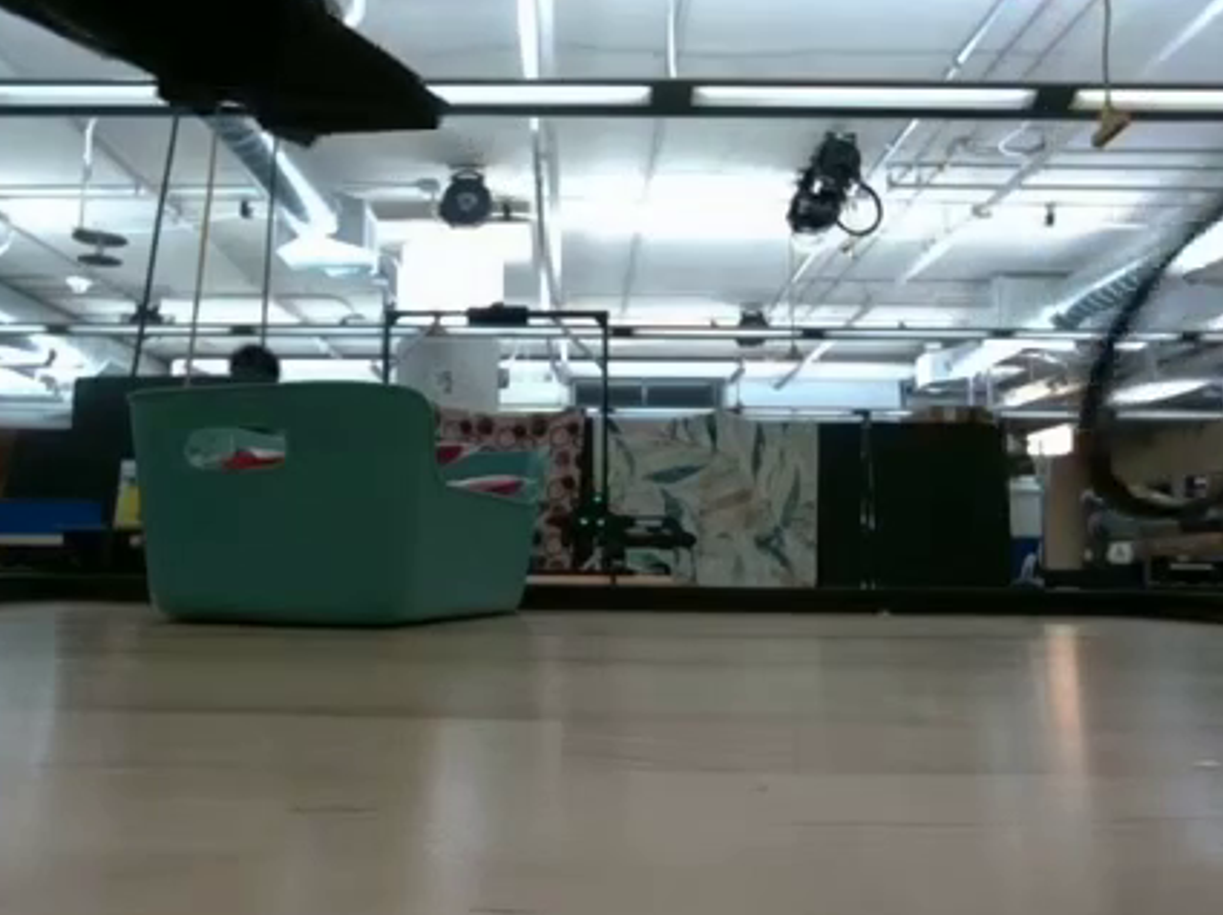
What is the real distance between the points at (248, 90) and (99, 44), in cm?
4.9
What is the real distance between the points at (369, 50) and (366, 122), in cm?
4.3
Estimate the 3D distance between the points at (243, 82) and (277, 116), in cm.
5.5
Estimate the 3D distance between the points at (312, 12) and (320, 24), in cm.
0.4
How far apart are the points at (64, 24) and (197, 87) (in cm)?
5.6
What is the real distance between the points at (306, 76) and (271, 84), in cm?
1.2
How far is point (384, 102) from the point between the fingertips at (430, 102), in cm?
2.3
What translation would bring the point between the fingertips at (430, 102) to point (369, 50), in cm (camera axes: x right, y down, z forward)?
-1.7, -0.9, -2.1
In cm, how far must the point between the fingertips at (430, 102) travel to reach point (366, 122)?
3.3
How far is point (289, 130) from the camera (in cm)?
37.3
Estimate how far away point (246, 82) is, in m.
0.308
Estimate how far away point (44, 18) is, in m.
0.257
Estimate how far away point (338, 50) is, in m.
0.311
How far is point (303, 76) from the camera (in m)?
0.311
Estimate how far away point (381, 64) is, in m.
0.313
